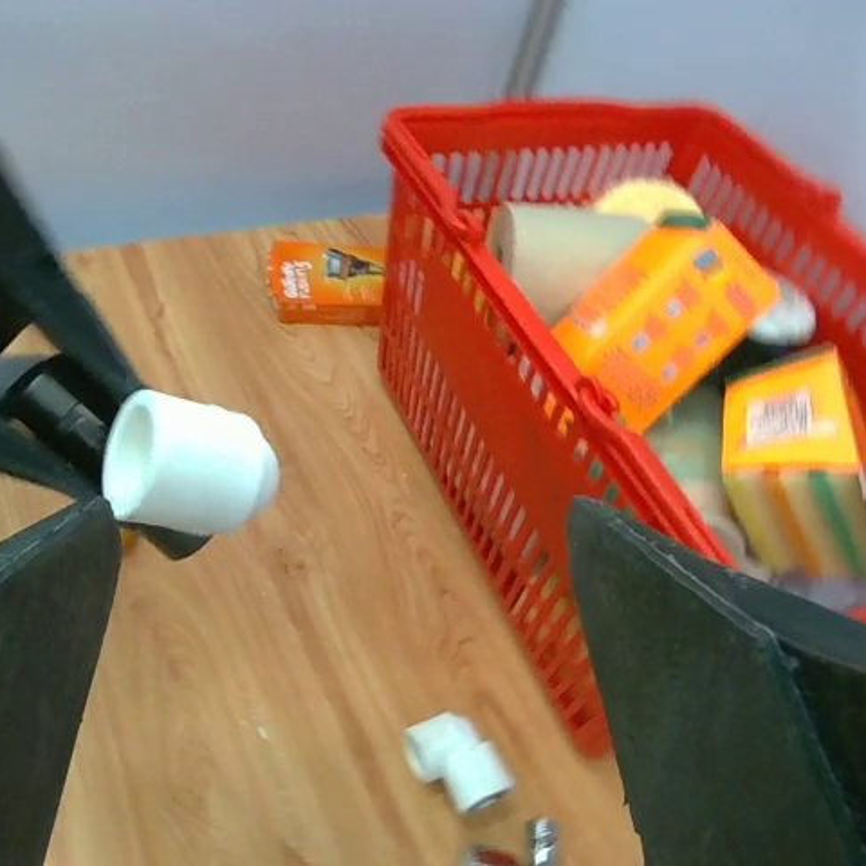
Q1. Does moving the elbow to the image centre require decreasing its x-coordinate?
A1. No.

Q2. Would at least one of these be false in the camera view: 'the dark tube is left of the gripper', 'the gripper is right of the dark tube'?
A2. No.

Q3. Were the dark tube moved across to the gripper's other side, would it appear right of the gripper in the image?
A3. Yes.

